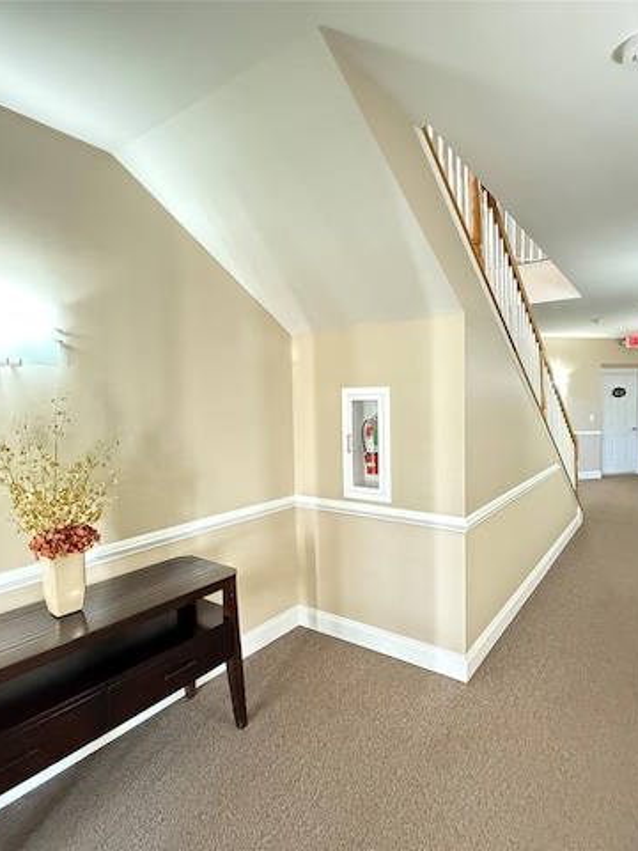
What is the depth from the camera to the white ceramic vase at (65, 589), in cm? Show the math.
Edge pixels: (62, 556), (62, 617)
True span parallel to the image plane ≈ 22.8 cm
Span in the image = 617 − 556 = 61 px
Focal length ≈ 470 px
Distance from the camera = focal length × true span / span in the image = 470 × 22.8 / 61 = 175.7 cm
